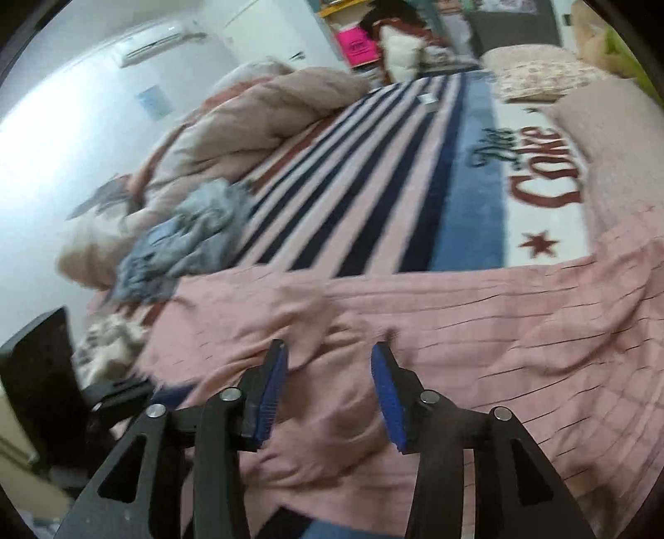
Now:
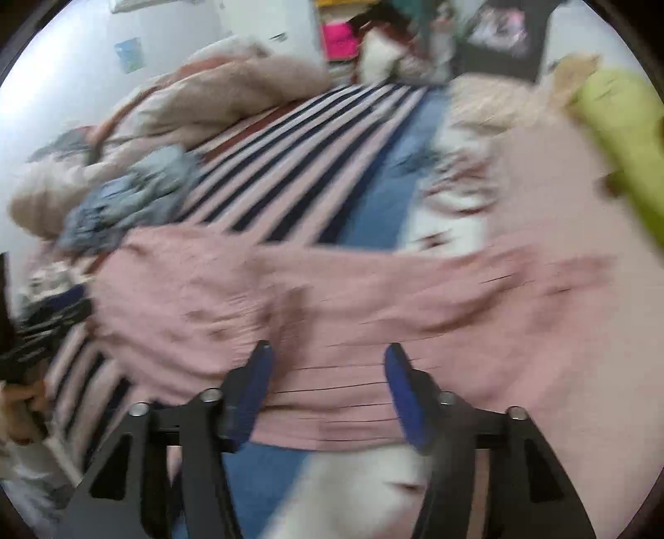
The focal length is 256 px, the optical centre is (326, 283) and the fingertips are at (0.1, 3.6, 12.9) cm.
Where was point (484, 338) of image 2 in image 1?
[622, 375]
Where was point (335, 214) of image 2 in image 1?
[419, 225]
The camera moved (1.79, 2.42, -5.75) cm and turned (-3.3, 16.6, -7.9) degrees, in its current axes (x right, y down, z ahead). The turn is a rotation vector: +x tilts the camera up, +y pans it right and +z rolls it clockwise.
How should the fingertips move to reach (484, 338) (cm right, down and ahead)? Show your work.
In image 1: (622, 375)
Lens distortion: too large to triangulate
Depth: about 16.3 cm
Right of the camera: about 11.9 cm
Down from the camera: about 4.2 cm
Offset = (right, down, depth) - fingertips = (11.9, 4.2, 16.3) - (0.1, 3.6, 12.9) = (11.8, 0.6, 3.4) cm
Between the fingers? no
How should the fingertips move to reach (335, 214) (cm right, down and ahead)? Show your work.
In image 1: (419, 225)
Lens distortion: too large to triangulate
Depth: about 32.6 cm
Right of the camera: about 1.2 cm
Down from the camera: about -9.0 cm
Offset = (right, down, depth) - fingertips = (1.2, -9.0, 32.6) - (0.1, 3.6, 12.9) = (1.1, -12.6, 19.7) cm
Between the fingers? no
